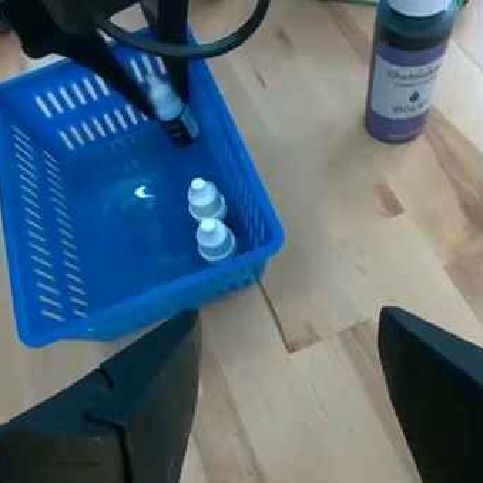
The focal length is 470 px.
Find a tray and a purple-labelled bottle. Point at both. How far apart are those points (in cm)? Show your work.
Tray: pixel (61, 305), depth ≈ 21.5 cm
Purple-labelled bottle: pixel (405, 71), depth ≈ 21.7 cm
Gap in the image plane ≈ 19.4 cm
Depth gap = 21.7 − 21.5 = 0.2 cm
Straight-line distance = √(gap in the image plane² + depth gap²) = √(19.4² + 0.2²) = 19.4 cm
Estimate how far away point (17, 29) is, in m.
0.187
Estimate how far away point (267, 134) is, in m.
0.279
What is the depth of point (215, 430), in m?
0.212
